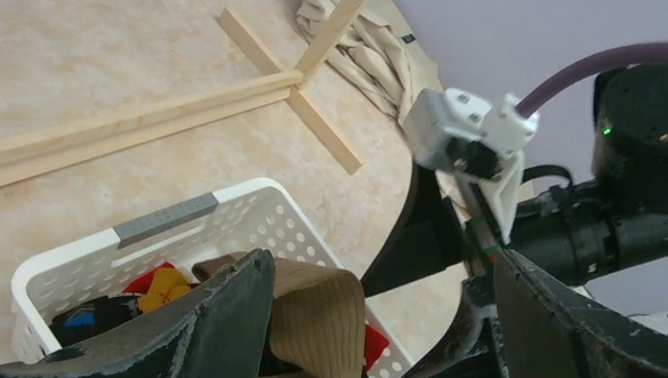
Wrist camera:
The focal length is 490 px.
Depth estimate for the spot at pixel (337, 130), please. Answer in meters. 0.636 meters
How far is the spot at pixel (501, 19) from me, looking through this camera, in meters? 0.752 meters
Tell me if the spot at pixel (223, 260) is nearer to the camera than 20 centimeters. no
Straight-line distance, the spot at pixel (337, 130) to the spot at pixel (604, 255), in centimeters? 42.0 centimeters
